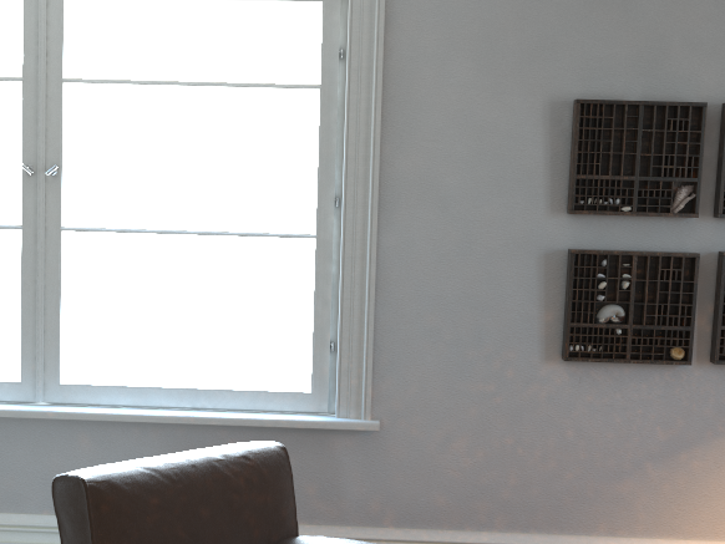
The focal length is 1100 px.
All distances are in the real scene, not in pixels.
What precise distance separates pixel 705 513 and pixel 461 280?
1280 mm

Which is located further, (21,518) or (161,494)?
(21,518)

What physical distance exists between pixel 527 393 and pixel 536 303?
0.34 m

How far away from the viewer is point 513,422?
13.7 ft

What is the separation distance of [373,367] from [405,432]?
277 millimetres

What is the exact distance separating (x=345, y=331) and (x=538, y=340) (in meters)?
0.72

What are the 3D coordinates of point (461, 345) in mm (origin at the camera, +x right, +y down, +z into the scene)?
(371, 278, 4165)

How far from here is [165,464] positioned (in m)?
3.17

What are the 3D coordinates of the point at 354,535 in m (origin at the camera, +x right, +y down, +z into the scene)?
(-0.03, 1.01, 4.17)

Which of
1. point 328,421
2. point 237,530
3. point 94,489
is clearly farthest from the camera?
point 328,421

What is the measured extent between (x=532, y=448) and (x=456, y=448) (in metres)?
0.29

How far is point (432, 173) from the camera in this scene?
414 cm

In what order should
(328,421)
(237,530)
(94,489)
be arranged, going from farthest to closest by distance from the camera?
(328,421), (237,530), (94,489)

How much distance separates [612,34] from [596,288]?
0.93 m

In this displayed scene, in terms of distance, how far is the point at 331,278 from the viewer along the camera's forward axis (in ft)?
13.7

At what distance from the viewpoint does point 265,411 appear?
4.23 m

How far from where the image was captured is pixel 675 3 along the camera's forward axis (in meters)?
4.12

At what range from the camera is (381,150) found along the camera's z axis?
413 cm

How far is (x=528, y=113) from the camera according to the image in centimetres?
413

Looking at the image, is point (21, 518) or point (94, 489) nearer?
point (94, 489)

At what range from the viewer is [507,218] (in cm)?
415

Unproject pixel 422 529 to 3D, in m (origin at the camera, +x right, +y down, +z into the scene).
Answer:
(0.23, 0.98, 4.18)
